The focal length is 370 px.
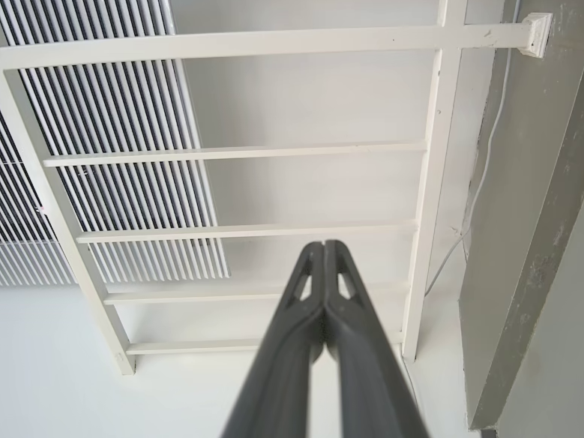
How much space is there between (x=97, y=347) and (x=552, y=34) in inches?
56.12

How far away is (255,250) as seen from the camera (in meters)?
1.195

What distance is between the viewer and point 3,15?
746mm

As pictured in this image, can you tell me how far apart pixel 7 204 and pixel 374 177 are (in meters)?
1.076

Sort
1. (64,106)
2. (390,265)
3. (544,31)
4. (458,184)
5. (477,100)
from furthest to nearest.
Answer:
1. (390,265)
2. (458,184)
3. (477,100)
4. (64,106)
5. (544,31)

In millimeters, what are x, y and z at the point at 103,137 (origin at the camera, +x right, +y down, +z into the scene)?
(-415, -180, 831)

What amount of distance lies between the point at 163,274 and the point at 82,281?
201mm

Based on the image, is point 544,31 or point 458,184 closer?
point 544,31

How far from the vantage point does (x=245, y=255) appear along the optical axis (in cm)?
120.9

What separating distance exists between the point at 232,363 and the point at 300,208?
0.520 metres

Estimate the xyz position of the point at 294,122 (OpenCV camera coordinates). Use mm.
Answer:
(8, -258, 988)

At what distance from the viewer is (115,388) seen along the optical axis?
114.9 centimetres

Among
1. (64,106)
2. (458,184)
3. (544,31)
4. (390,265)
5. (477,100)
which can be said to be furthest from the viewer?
(390,265)

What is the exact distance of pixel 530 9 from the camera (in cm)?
66.6

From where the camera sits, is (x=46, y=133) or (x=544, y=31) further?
(x=46, y=133)

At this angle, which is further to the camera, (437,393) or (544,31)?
(437,393)

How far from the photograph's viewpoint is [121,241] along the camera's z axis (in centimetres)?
98.9

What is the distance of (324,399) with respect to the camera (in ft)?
3.330

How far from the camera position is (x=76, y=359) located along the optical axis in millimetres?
1189

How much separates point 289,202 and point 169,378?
655 millimetres

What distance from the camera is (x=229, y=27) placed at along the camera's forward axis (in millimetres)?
886

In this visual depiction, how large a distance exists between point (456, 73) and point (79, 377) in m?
1.337

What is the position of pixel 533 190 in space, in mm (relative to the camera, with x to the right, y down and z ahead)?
(466, -54, 680)
